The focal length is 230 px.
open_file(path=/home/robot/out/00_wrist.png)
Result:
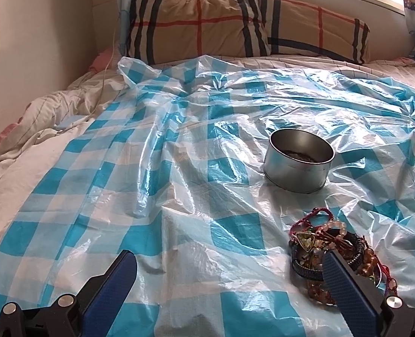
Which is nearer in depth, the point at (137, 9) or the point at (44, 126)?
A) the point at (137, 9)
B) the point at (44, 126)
B
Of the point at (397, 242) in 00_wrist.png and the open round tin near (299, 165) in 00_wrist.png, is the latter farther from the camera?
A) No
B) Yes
B
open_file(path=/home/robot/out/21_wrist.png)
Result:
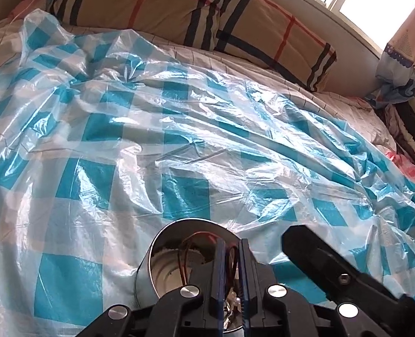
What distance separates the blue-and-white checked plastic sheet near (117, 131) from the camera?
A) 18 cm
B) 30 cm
B
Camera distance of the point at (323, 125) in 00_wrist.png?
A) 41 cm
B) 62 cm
A
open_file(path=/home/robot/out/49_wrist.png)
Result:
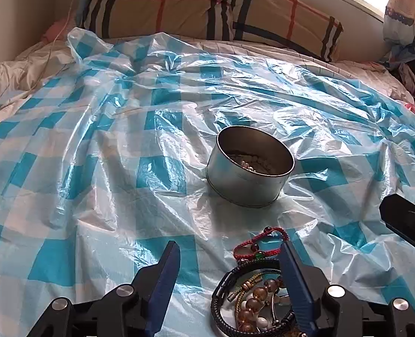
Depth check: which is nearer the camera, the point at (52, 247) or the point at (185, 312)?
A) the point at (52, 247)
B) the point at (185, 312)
B
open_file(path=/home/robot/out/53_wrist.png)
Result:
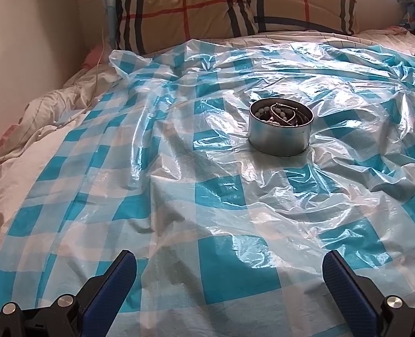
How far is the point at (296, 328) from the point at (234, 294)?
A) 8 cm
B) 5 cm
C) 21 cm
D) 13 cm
B
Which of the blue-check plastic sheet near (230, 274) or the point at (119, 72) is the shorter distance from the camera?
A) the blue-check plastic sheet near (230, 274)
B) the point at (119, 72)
A
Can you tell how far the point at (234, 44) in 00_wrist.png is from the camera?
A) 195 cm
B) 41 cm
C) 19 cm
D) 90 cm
D
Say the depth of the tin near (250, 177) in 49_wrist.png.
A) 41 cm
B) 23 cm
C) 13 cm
B
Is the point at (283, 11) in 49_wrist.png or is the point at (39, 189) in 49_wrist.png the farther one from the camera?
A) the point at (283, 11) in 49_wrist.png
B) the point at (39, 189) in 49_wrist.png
A
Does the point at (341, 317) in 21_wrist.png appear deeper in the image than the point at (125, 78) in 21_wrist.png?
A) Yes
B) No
B
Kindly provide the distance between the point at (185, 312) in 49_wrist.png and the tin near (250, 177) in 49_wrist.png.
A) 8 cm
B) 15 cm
B
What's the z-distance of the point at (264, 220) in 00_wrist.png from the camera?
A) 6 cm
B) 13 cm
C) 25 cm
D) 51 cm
C
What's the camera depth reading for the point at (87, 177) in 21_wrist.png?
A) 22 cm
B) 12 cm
A
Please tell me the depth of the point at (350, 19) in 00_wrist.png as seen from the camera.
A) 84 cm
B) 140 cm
A
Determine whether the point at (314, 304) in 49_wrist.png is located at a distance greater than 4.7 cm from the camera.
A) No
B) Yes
B
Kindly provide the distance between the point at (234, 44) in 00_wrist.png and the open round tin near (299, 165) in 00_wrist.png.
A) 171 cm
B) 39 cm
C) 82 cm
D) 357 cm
C
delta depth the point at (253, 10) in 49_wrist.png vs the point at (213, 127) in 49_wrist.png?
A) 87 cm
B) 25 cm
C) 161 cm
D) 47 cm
D
